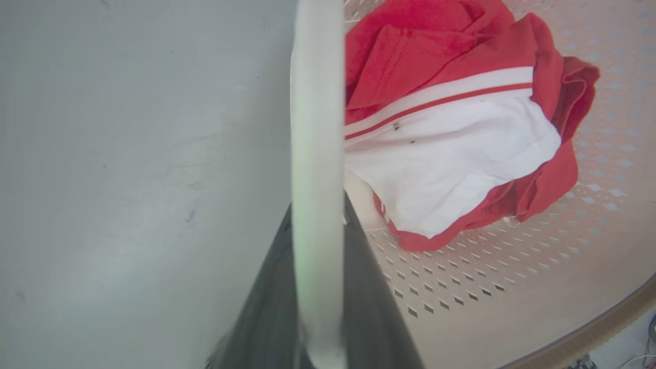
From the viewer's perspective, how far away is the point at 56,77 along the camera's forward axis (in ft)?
0.726

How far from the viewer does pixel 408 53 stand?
0.181m

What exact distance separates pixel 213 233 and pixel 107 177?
0.404ft

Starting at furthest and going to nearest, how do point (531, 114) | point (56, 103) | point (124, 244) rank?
1. point (124, 244)
2. point (56, 103)
3. point (531, 114)

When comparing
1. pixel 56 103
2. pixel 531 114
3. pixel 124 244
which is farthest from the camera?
pixel 124 244

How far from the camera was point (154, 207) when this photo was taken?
0.892ft

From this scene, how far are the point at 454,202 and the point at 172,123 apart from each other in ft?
0.919

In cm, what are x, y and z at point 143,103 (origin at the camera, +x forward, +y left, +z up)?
(24.3, 18.2, 7.4)

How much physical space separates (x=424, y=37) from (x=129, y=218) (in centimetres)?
33.4

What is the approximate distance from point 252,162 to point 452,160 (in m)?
0.198

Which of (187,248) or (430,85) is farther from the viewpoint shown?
(187,248)

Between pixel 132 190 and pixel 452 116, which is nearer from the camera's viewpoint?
pixel 452 116

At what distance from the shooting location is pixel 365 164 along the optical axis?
0.712 feet

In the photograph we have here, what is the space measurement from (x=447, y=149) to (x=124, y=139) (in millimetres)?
304

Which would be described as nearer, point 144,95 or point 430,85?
point 430,85

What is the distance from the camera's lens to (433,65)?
7.27 inches

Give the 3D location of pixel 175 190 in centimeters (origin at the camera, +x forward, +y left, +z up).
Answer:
(27.3, 16.8, -1.4)

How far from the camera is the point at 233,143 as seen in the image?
273mm

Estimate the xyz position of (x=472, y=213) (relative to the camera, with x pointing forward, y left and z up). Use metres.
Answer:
(0.211, -0.122, -0.030)

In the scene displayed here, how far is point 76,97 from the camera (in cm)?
22.9

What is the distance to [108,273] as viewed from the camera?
28.0cm

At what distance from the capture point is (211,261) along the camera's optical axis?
29.8 cm

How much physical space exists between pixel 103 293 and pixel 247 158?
0.240 meters
